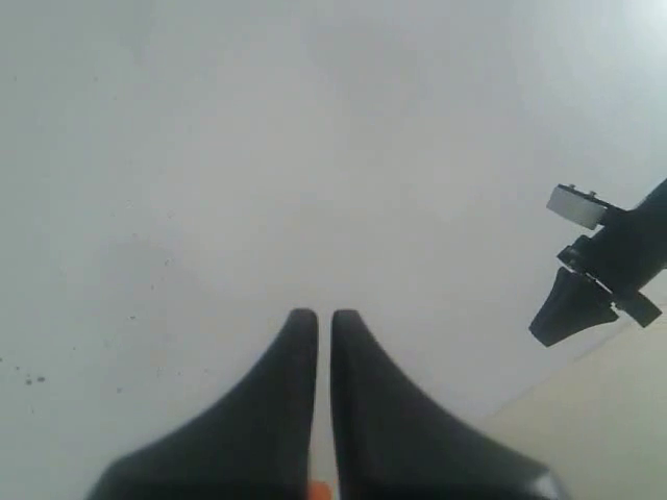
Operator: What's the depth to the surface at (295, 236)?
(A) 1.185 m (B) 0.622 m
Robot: (B)
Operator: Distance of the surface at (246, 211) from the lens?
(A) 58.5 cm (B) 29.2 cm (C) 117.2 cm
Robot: (A)
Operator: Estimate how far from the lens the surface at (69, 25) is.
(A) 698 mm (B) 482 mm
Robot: (B)
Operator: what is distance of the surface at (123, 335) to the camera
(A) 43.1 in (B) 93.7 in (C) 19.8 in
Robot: (C)
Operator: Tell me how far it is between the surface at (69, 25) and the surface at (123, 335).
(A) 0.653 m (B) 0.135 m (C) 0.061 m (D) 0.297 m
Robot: (D)
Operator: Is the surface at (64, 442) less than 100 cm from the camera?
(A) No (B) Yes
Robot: (B)
